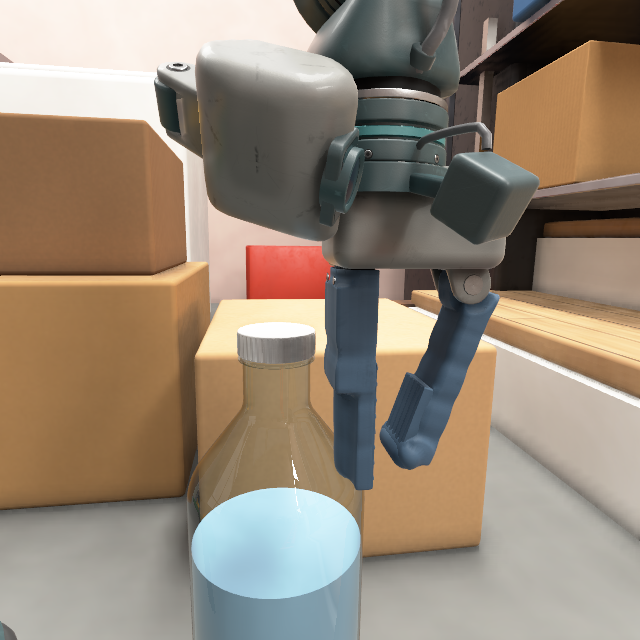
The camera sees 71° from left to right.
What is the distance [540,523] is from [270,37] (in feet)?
8.514

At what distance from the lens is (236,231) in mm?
2545

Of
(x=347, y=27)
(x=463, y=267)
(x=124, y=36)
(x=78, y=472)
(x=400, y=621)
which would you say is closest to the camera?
(x=347, y=27)

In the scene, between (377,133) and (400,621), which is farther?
(400,621)

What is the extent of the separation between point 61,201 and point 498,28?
4.650 ft

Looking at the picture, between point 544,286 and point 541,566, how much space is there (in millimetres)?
1053

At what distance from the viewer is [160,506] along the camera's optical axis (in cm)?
63.3

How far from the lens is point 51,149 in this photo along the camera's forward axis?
2.005 ft

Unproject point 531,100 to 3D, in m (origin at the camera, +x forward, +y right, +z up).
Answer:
(1.089, 0.517, 0.537)

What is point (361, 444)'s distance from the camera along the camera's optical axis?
8.74 inches

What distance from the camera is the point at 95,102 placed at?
1300 mm

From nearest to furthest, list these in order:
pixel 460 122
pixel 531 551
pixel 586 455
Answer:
pixel 531 551, pixel 586 455, pixel 460 122

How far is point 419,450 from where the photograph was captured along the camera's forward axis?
226mm

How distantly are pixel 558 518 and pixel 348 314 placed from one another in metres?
0.589

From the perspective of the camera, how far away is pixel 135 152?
628 mm

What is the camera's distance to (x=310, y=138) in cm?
14.9

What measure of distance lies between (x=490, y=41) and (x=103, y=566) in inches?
64.07

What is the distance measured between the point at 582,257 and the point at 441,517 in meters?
0.996

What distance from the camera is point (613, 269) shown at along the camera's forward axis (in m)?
1.129

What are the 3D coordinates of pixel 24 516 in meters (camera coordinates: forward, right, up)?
(0.607, -0.403, -0.268)

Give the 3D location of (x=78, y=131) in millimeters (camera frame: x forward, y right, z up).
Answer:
(612, -332, 259)

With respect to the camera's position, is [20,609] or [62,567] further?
[62,567]
